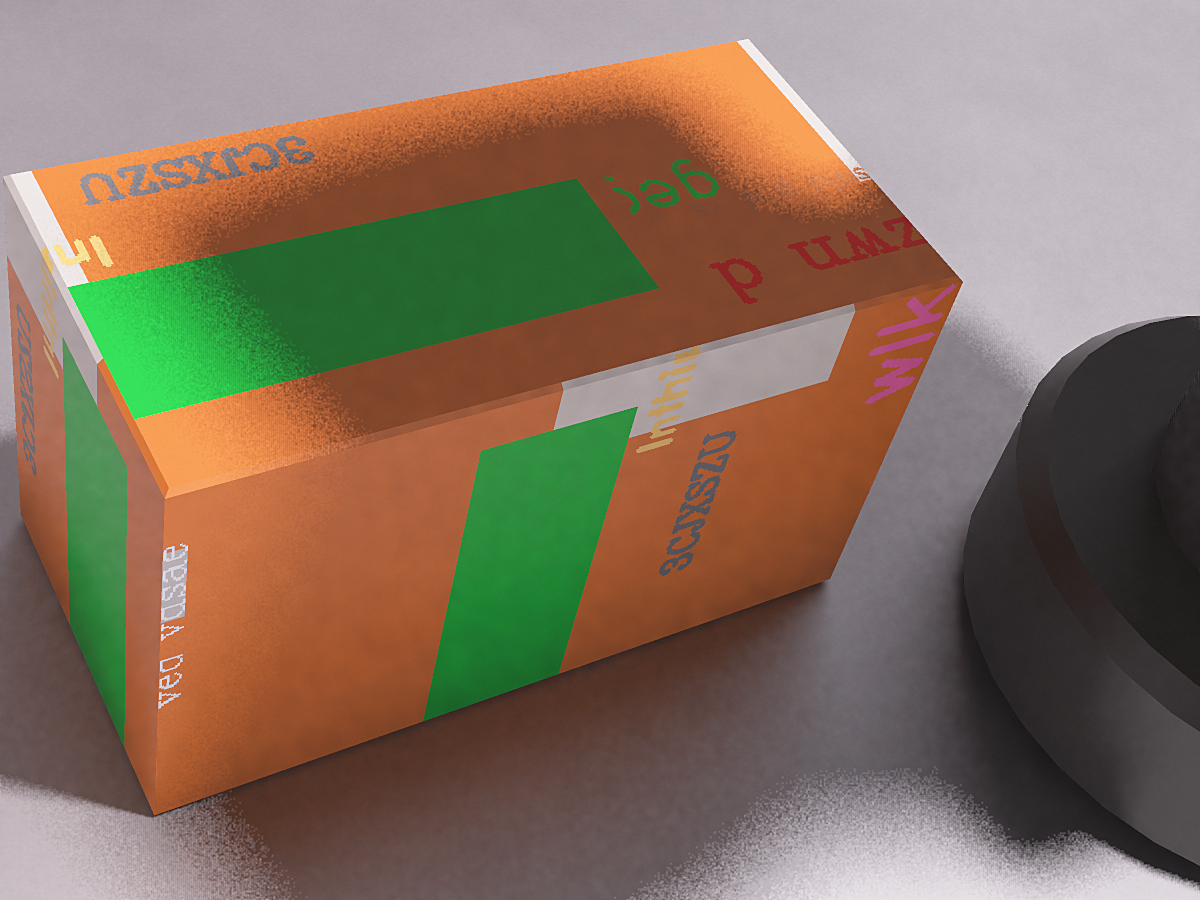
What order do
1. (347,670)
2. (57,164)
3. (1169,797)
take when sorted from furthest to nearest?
1. (57,164)
2. (1169,797)
3. (347,670)

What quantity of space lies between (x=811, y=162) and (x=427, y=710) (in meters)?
0.104

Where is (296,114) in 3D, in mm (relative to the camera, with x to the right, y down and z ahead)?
(-63, -69, 391)

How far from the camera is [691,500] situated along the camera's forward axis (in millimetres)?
287

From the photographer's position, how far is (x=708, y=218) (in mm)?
277

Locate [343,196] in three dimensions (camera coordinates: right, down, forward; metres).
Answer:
(-0.036, -0.036, 0.265)

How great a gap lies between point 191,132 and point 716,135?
0.135 meters

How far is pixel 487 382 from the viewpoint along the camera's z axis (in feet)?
0.808

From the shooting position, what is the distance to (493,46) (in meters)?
0.420

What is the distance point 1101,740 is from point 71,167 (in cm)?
17.9

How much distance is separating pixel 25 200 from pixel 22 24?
158 millimetres

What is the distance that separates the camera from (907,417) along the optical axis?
0.364 m

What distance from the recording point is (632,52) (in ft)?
1.405

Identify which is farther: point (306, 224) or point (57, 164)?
point (57, 164)

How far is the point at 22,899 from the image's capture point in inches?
10.40

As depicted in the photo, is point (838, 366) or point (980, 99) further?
point (980, 99)

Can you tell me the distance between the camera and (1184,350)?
13.33 inches
